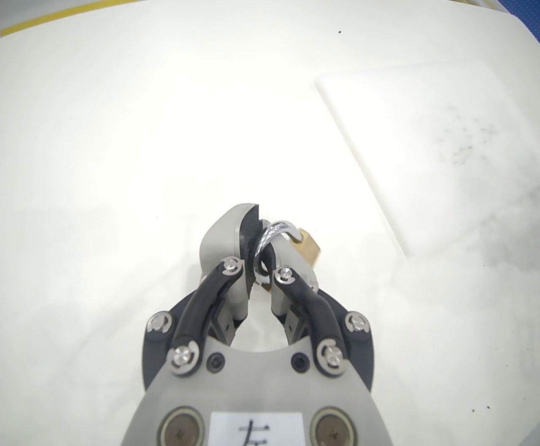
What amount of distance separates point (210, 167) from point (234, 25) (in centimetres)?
18.0

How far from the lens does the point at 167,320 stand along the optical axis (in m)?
0.073

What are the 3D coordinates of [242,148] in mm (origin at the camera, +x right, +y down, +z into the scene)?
(-18, -67, 181)

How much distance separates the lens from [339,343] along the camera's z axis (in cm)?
6.3

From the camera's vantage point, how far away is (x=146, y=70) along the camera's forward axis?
0.187m

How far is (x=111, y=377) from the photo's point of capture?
0.132m

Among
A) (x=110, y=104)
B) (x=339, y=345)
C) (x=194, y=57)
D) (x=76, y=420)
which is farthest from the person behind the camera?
(x=194, y=57)

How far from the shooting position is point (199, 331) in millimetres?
67

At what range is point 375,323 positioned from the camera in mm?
162

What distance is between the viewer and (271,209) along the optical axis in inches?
6.76

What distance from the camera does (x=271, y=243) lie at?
4.27 inches

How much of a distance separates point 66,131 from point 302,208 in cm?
21.8

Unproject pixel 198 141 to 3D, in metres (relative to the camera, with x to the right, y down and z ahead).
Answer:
(-0.057, -0.072, 0.177)

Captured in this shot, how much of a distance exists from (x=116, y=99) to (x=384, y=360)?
12.78 inches

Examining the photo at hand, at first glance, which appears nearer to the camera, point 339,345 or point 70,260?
point 339,345

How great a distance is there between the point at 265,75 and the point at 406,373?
0.991ft

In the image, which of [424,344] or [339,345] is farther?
[424,344]

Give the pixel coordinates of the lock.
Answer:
[311,246]
